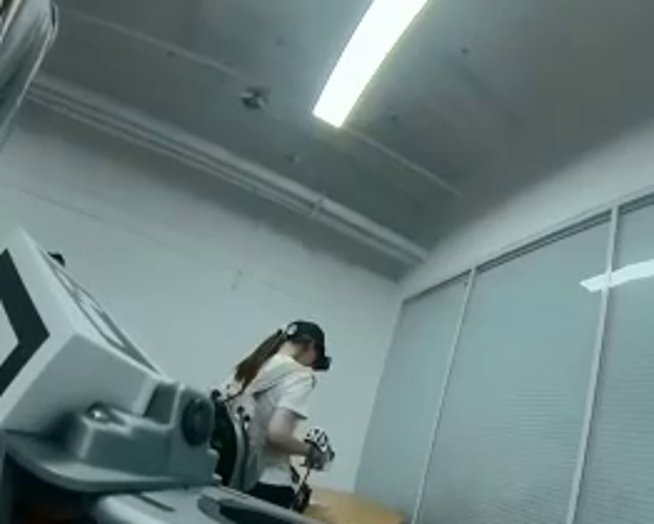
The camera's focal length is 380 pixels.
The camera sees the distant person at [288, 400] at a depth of 131.3 centimeters.
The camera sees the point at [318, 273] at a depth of 353.0 centimeters.
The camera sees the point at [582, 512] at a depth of 87.0 centimeters.
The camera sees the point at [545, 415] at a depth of 126.0 centimeters.
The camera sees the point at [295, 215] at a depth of 370.8 centimeters.
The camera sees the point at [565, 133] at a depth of 214.5 centimeters.
